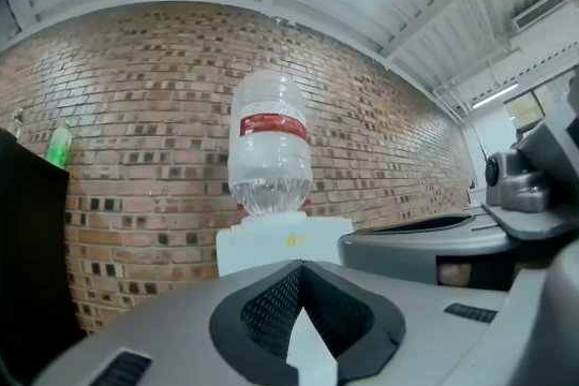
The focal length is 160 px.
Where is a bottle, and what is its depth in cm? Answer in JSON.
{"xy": [270, 175], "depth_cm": 36.9}
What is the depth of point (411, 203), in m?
1.112
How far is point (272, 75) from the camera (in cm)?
44.3
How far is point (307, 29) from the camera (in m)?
1.152
